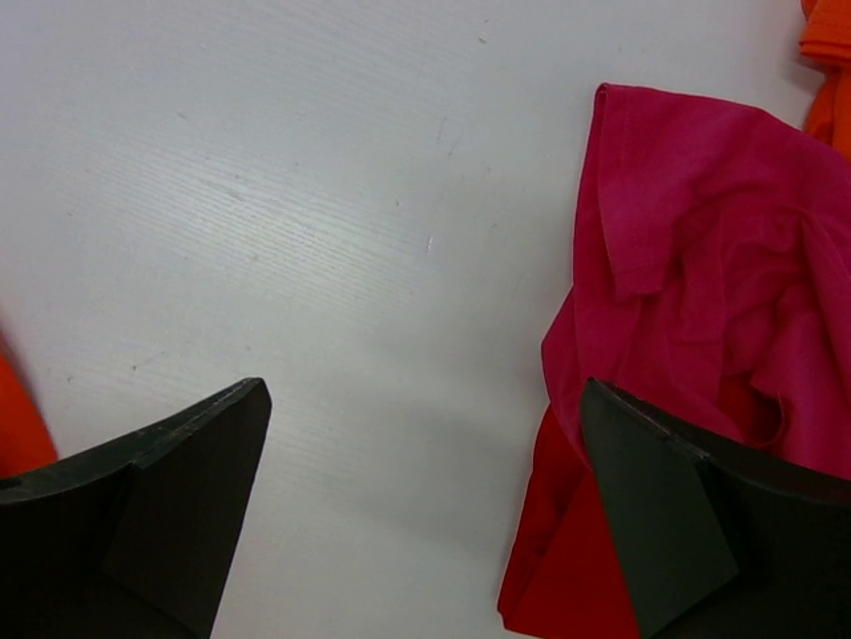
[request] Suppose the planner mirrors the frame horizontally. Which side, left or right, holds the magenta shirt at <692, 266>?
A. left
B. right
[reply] A
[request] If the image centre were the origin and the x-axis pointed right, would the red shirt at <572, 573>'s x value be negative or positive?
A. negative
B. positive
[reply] B
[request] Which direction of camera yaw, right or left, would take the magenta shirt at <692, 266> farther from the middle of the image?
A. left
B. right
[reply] A
